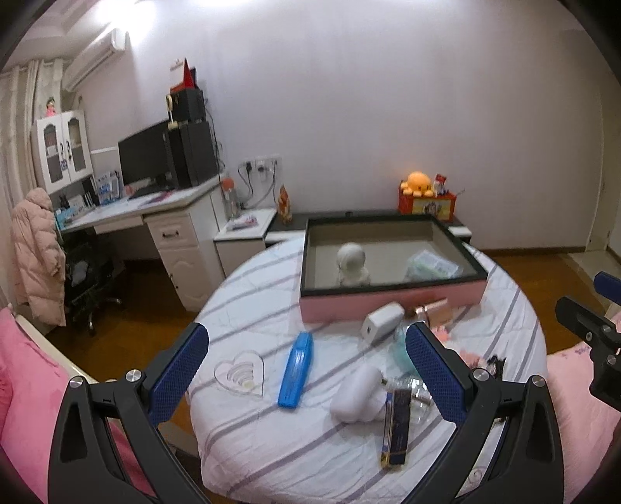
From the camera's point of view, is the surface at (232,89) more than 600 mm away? yes
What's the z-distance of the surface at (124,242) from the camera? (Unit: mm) 1893
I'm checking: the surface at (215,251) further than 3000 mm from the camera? no
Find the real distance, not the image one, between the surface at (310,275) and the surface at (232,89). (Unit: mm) 1372
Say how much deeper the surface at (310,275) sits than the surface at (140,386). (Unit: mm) 338
